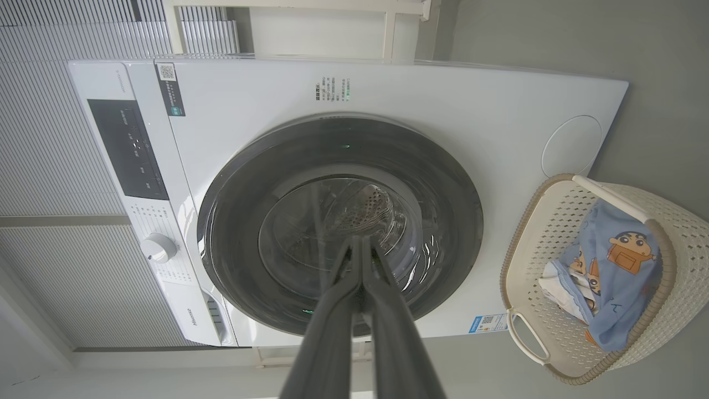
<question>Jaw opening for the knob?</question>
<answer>Approx. 1.9 inches.</answer>
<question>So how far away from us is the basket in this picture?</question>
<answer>Approx. 16.8 inches.</answer>
